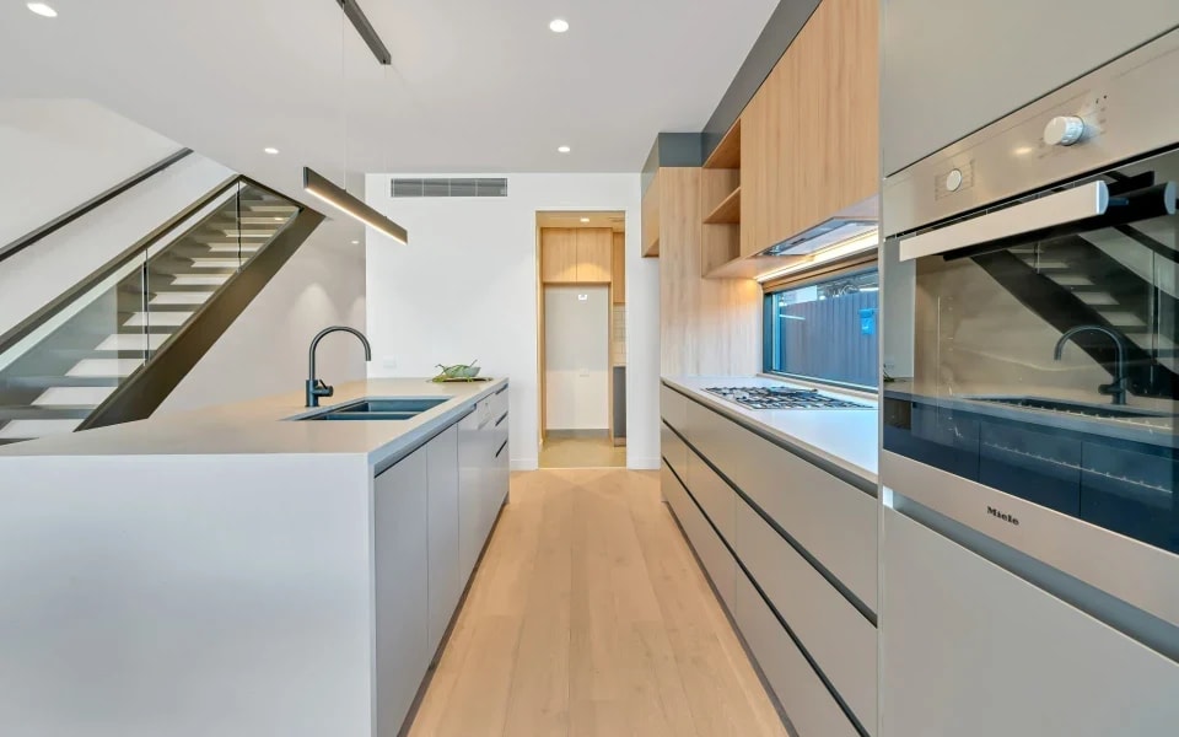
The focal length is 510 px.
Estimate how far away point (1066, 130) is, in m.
0.63
